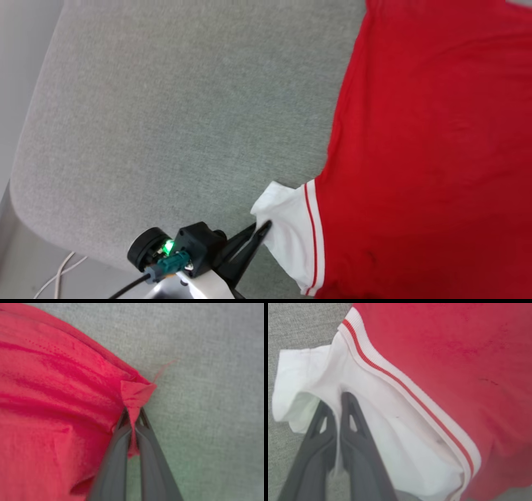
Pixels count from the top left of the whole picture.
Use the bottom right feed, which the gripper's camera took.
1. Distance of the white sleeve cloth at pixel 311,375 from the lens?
13.8cm
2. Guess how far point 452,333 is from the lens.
19.5cm
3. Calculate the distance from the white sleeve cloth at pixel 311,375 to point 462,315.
13.1cm
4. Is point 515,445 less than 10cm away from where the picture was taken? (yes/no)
no
